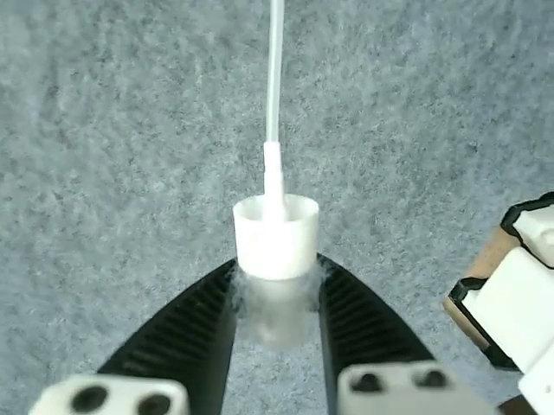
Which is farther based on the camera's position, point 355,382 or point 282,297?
point 282,297

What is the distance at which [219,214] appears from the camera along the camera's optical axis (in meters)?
0.198

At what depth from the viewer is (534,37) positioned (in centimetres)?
17.3

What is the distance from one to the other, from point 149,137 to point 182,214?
41 mm

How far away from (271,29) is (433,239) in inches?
5.42

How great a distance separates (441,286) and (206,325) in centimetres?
18.0

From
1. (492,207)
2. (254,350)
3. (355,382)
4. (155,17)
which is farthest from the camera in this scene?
(254,350)

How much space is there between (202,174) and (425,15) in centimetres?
12.0

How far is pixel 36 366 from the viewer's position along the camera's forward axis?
0.754 feet

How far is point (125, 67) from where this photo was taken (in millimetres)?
163

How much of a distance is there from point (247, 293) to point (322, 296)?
0.070 ft

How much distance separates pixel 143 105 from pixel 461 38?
0.142 m

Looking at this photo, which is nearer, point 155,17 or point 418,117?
point 155,17

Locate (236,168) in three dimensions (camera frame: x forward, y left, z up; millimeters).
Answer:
(187, 19, 19)

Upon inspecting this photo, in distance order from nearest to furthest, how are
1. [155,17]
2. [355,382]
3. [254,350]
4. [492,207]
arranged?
[355,382] < [155,17] < [492,207] < [254,350]

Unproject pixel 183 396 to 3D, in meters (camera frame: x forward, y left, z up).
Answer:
(0.072, 0.017, -0.035)

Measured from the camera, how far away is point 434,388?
71mm

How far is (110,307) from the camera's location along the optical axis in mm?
216

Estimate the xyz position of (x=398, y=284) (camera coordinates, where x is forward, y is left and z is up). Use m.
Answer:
(0.230, -0.071, -0.046)

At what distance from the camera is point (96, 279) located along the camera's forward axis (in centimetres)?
20.7

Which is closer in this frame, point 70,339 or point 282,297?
point 282,297

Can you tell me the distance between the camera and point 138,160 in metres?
0.181

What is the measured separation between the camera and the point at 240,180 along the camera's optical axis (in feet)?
0.623
